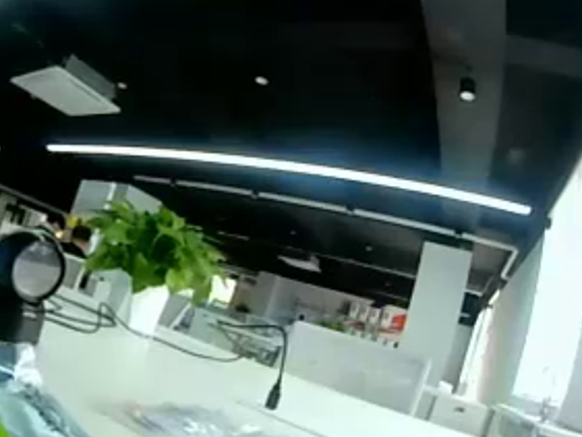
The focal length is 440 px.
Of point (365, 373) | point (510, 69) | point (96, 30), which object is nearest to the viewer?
point (365, 373)

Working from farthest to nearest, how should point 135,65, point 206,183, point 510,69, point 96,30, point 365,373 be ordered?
1. point 206,183
2. point 135,65
3. point 96,30
4. point 510,69
5. point 365,373

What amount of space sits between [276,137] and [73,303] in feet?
11.438

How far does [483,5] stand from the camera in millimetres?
2139

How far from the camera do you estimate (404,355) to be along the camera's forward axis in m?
1.185

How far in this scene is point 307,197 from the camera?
4.937 metres

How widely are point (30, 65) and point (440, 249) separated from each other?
16.597 feet

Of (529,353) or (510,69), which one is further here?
(529,353)

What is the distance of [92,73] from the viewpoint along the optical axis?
12.223 ft

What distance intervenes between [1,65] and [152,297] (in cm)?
412.6

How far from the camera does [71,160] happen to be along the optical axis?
15.610 ft

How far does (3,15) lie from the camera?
293.6cm

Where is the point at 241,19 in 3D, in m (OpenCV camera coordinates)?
(-0.271, -1.398, 2.857)

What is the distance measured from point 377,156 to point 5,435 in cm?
411.2

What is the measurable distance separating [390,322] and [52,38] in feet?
15.461

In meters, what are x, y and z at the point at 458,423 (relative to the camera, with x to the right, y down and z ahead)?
(1.228, 1.309, 2.621)

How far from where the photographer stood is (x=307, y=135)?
410.6cm

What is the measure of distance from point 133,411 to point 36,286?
0.700 feet

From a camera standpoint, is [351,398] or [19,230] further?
[351,398]

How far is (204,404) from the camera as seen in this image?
47.4cm

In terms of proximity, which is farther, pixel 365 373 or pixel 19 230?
pixel 365 373

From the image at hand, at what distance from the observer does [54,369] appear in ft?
1.247

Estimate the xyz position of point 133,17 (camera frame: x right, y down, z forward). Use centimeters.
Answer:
(-109.0, -157.0, 295.0)
